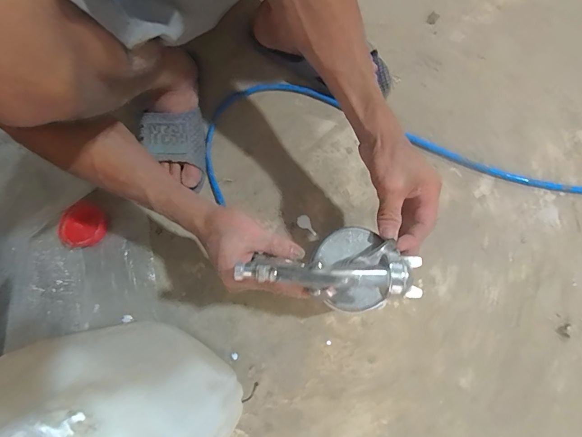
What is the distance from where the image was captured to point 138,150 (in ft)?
1.27

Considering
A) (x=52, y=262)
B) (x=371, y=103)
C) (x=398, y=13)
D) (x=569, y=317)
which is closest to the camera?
(x=371, y=103)

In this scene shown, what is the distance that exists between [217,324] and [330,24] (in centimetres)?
41.4

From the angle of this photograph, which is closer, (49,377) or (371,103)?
(49,377)

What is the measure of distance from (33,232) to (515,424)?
29.84 inches

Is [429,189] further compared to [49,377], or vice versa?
[429,189]

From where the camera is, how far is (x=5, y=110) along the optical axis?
0.21 meters

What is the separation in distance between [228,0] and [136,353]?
42.6cm

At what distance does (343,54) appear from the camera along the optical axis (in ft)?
1.13

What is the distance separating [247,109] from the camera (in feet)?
1.91

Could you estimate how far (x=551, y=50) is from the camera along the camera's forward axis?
56.2 cm

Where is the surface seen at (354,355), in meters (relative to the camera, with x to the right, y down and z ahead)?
(0.089, 0.193, 0.489)

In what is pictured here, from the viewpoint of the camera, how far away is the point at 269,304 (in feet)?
1.70

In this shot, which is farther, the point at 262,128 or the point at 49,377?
the point at 262,128

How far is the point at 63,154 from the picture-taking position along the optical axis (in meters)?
0.36

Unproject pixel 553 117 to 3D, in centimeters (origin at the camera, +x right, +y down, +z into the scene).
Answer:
(40.6, -15.6, 53.7)

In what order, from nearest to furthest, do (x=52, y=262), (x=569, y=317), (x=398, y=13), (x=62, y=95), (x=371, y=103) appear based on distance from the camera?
(x=62, y=95), (x=371, y=103), (x=569, y=317), (x=52, y=262), (x=398, y=13)

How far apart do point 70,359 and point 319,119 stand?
45.6 cm

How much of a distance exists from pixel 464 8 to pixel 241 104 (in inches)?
16.28

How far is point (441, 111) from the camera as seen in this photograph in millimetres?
556

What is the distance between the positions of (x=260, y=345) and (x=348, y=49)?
397 millimetres

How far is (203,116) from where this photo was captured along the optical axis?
1.900ft

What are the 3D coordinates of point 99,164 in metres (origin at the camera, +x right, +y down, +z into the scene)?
(-0.200, -0.057, 0.365)
